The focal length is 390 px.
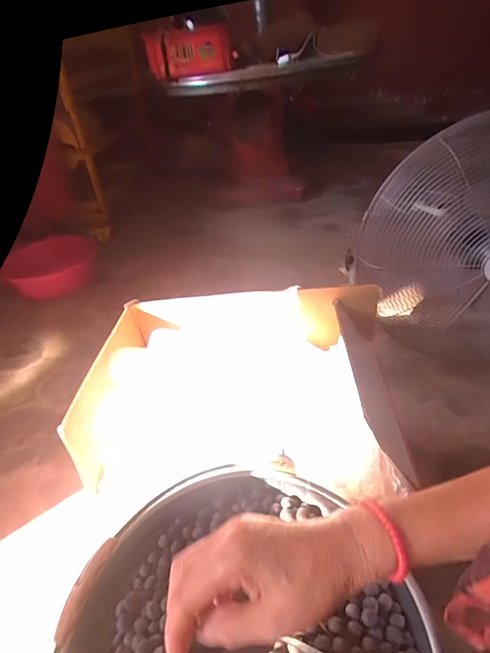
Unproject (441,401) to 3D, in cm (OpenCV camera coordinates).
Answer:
(45.4, 17.4, 89.9)

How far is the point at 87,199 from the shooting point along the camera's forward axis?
5.497 feet

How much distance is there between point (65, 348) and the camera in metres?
1.21

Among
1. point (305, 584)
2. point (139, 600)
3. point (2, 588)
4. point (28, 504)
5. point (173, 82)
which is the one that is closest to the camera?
point (305, 584)

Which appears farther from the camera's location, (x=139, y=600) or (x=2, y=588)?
(x=2, y=588)

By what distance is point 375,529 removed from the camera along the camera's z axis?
0.828 ft

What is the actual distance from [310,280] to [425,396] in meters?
0.79

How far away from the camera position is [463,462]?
81.1 centimetres

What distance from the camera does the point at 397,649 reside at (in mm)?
342

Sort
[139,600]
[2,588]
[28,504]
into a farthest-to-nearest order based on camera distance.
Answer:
[28,504], [2,588], [139,600]

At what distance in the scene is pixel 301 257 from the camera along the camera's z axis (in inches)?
63.24

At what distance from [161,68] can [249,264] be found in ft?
2.90

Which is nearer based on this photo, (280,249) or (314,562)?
(314,562)

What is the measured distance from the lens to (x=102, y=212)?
1732 mm

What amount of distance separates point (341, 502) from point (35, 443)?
0.79m

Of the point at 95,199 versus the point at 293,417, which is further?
the point at 95,199

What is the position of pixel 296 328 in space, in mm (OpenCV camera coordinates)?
(93, 4, 704)

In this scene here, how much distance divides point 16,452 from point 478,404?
1.07 meters

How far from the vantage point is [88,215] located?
67.76 inches

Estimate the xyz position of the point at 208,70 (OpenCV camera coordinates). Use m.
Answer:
(-0.156, -1.079, 1.644)

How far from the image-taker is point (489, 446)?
801 mm

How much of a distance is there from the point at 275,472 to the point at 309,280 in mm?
1218

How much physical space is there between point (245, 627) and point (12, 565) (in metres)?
0.64
